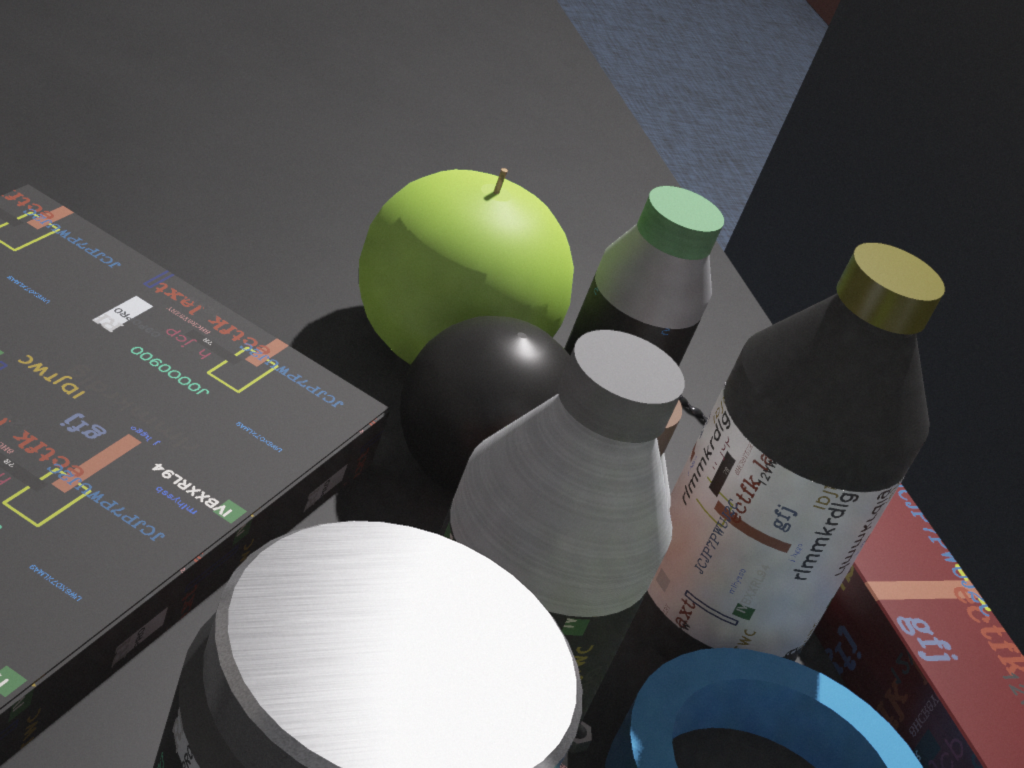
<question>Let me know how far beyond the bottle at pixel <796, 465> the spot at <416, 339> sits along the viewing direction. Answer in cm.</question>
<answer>10.9</answer>
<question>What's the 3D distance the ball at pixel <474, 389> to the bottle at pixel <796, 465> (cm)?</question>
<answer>11.5</answer>
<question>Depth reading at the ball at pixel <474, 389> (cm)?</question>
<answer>57.2</answer>
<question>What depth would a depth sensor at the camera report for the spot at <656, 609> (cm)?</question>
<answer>57.6</answer>
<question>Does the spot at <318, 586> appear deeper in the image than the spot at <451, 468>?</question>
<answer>no</answer>
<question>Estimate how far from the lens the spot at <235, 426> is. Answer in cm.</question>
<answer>56.2</answer>
